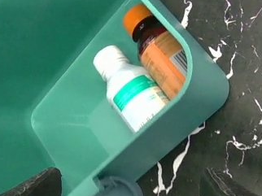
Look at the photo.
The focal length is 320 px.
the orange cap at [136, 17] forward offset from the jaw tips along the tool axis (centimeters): 16.9
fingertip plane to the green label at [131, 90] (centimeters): 12.0
